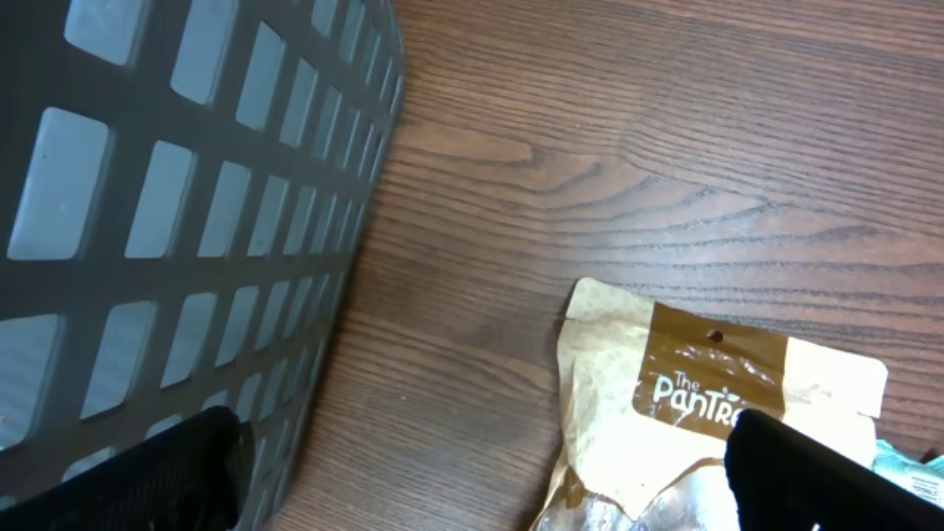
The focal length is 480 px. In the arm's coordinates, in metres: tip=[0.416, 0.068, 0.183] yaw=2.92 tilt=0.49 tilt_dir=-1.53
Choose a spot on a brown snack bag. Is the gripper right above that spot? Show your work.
Brown snack bag: at (667, 369)
Where the gripper would land: (516, 330)
Error right in the image ≈ 0.078 m
Error up in the image ≈ -0.014 m
Image right, in the arm's axes = (cos(yaw), sin(yaw)) = (cos(2.92), sin(2.92)) = (-0.976, 0.220)
Image up, in the arm's axes = (-sin(yaw), cos(yaw)) = (-0.220, -0.976)
Move = error right × image right + error up × image up = 0.078 × (-0.976, 0.220) + (-0.014) × (-0.220, -0.976) = (-0.073, 0.031) m
New position = tip + move = (0.416, 0.068) + (-0.073, 0.031) = (0.343, 0.099) m
Length of the move = √((-0.073)² + 0.031²) = 0.079 m
Lined up (within 0.02 m)? 0.079 ≥ 0.02, so no
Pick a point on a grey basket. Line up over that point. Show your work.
Grey basket: at (198, 112)
Where the gripper would land: (516, 330)
Error right in the image ≈ -0.065 m
Error up in the image ≈ 0.069 m
Image right, in the arm's axes = (cos(yaw), sin(yaw)) = (cos(2.92), sin(2.92)) = (-0.976, 0.220)
Image up, in the arm's axes = (-sin(yaw), cos(yaw)) = (-0.220, -0.976)
Move = error right × image right + error up × image up = -0.065 × (-0.976, 0.220) + 0.069 × (-0.220, -0.976) = (0.048, -0.082) m
New position = tip + move = (0.416, 0.068) + (0.048, -0.082) = (0.464, -0.014) m
Length of the move = √(0.048² + (-0.082)²) = 0.095 m
Lined up before moving (within 0.02 m)? 0.095 ≥ 0.02, so no
